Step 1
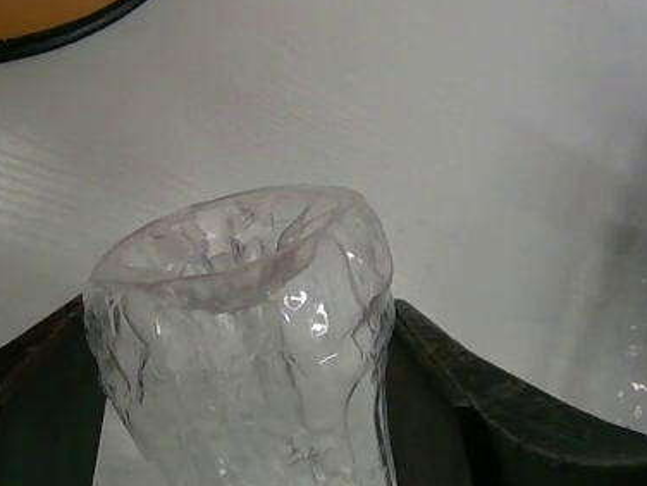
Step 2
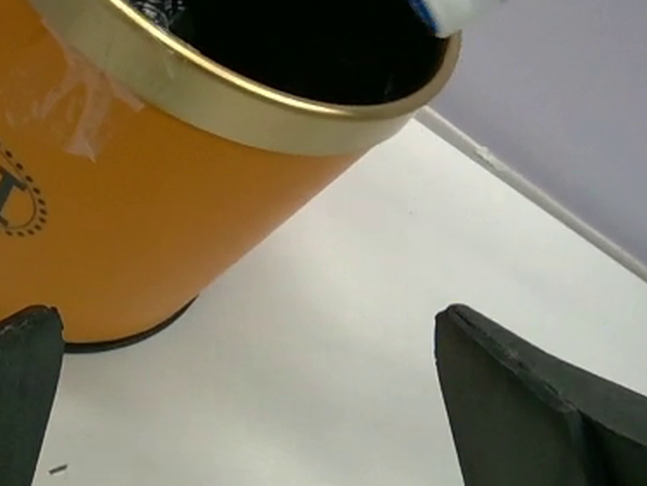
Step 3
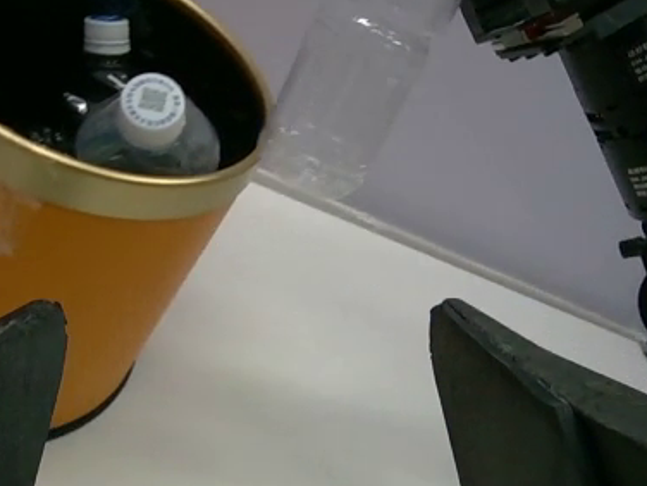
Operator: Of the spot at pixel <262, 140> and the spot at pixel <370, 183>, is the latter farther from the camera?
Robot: yes
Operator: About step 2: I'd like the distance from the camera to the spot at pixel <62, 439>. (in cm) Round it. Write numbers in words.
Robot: thirty-eight centimetres
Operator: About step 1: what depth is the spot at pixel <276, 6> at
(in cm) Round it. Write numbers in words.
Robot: twenty-six centimetres
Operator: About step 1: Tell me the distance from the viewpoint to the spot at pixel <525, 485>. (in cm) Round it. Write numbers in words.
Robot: seven centimetres
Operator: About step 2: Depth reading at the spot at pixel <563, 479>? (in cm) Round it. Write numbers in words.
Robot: nine centimetres
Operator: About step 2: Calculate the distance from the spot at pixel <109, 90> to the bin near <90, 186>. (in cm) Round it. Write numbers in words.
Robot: six centimetres
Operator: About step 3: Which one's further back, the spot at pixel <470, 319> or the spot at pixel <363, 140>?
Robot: the spot at pixel <363, 140>
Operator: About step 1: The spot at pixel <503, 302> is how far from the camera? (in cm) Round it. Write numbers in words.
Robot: thirty-one centimetres
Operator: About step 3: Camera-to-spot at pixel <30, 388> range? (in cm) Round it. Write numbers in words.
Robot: thirteen centimetres
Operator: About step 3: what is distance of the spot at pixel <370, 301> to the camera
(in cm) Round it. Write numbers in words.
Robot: seventy-eight centimetres
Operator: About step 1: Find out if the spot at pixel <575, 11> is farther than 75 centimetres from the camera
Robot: no
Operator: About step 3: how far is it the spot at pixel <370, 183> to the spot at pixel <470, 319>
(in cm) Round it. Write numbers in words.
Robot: seventy-six centimetres
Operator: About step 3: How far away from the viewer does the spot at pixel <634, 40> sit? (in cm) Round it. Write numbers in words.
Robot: thirty-two centimetres
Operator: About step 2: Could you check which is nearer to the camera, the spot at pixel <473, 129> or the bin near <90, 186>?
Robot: the bin near <90, 186>
